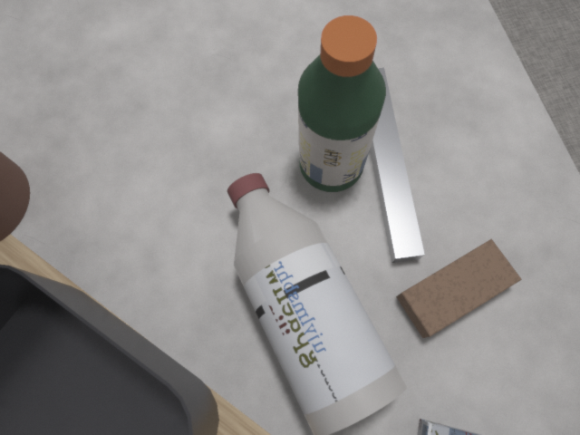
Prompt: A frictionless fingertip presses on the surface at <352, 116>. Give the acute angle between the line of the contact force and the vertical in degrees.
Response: about 64°

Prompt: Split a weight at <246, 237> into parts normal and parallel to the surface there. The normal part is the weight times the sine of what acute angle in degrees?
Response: about 42°

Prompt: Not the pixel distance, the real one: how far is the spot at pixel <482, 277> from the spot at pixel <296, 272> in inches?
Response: about 5.7 inches

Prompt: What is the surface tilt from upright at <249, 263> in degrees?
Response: about 47°

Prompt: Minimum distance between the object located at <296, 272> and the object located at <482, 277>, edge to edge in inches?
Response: about 1.3 inches

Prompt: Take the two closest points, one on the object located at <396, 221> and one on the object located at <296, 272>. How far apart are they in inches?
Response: about 1.8 inches

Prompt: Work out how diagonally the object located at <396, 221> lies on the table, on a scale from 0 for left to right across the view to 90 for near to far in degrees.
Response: about 83°

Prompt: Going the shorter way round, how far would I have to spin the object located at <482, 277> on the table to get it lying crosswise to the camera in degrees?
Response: about 30°

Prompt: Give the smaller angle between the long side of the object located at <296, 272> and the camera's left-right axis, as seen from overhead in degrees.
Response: about 63°

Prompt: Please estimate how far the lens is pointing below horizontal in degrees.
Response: about 72°

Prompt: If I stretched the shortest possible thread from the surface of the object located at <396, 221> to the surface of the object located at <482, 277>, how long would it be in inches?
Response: about 0.6 inches

